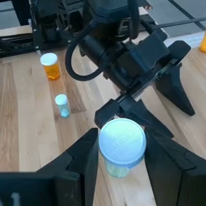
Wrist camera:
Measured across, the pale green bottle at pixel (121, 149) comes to 0.9 inches.
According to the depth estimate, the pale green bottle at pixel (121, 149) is 3.7 inches from the camera.
